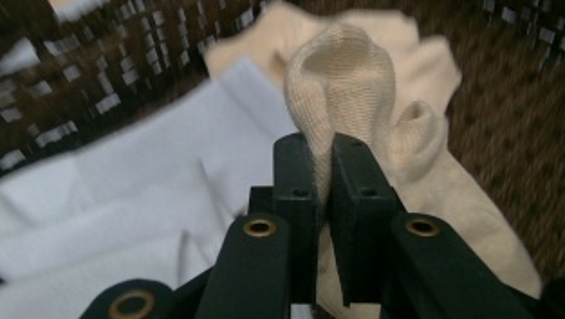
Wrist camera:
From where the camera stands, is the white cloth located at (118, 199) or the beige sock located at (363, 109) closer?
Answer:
the beige sock
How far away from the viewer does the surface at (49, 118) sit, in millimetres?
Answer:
176 mm
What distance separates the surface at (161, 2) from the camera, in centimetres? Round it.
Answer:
18 cm
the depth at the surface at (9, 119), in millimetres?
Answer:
161 mm
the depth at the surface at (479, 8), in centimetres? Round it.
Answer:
26 cm
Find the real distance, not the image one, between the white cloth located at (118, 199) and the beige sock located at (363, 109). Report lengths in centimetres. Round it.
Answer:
11 cm
